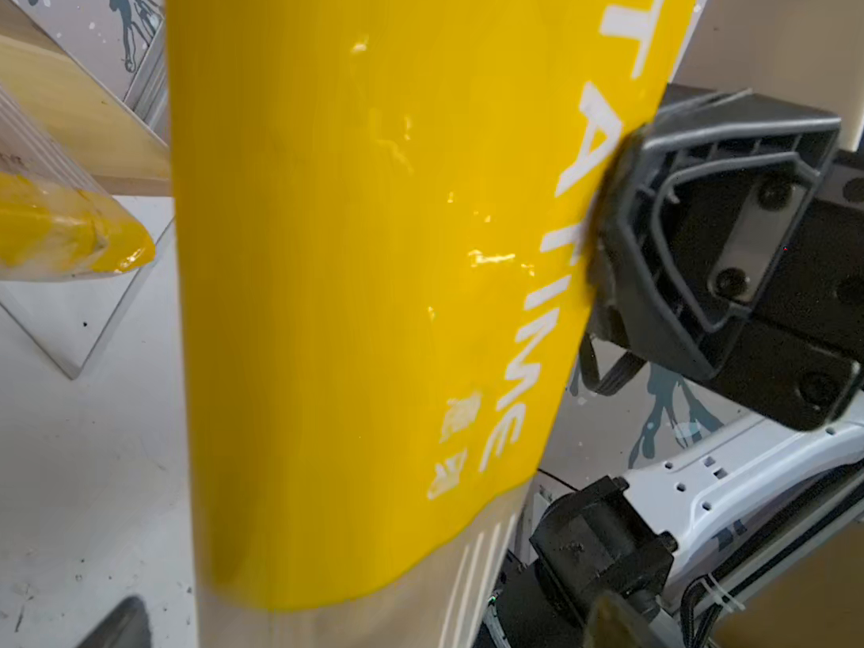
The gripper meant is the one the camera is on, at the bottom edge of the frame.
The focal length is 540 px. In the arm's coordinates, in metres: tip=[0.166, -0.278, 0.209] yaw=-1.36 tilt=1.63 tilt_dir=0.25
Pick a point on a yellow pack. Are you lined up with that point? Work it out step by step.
Yellow pack: at (350, 219)
Spot straight below the gripper: (361, 621)
Offset right in the picture ≈ -0.041 m
Offset up in the picture ≈ -0.008 m, after correcting for the viewing angle (in raw pixels, the point is above the landing spot)
Picture right, in the arm's axes = (cos(yaw), sin(yaw)) = (cos(-1.36), sin(-1.36)) = (0.209, -0.978)
Picture up, in the arm's axes = (-sin(yaw), cos(yaw)) = (0.978, 0.209)
Move = offset right * picture right + offset up * picture up = -0.041 * (0.209, -0.978) + (-0.008) * (0.978, 0.209) = (-0.016, 0.038) m
Goal = tip + move = (0.166, -0.278) + (-0.016, 0.038) = (0.150, -0.240) m
Distance to move = sqrt((-0.016)^2 + 0.038^2) = 0.041 m
Lined up (within 0.02 m)? 0.041 >= 0.02, so no
